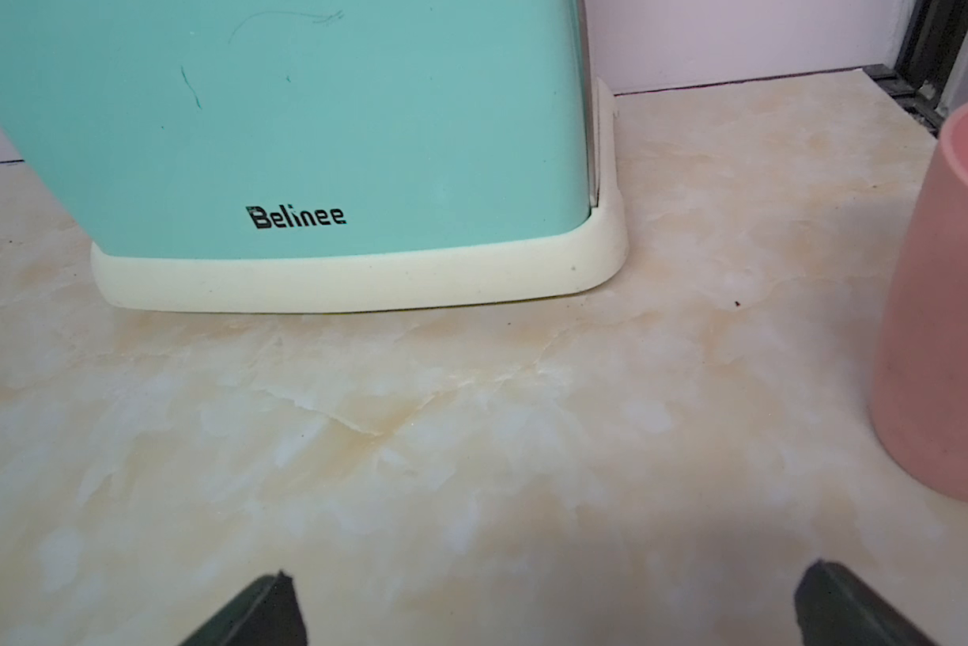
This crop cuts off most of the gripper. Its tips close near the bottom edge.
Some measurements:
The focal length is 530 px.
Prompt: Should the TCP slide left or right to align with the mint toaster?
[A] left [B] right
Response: [A] left

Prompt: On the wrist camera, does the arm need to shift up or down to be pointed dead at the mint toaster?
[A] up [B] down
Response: [A] up

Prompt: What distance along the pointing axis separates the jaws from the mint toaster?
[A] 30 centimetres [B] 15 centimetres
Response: [B] 15 centimetres

